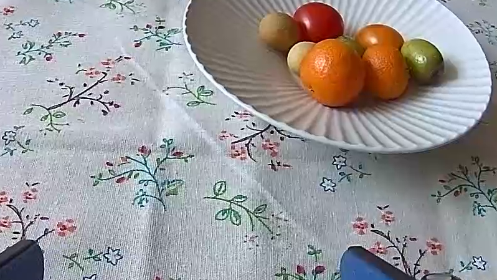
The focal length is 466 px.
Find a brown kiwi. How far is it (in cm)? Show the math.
Location: (278, 30)
Edge pixels: (264, 16), (293, 45)
Size in the image = √((293 - 264)² + (45 - 16)²) = 41 px
Physical size ≈ 2.8 cm
Depth = focal length · physical size / size in the image = 466 · 2.8 / 41 = 31.8 cm
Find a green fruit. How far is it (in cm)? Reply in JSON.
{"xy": [422, 60], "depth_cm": 26.9}
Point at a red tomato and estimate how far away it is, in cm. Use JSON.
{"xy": [319, 19], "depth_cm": 30.5}
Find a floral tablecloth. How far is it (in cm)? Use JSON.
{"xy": [106, 150], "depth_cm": 26.7}
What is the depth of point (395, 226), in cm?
23.5
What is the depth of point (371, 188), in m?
0.253
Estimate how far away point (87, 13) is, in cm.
36.1
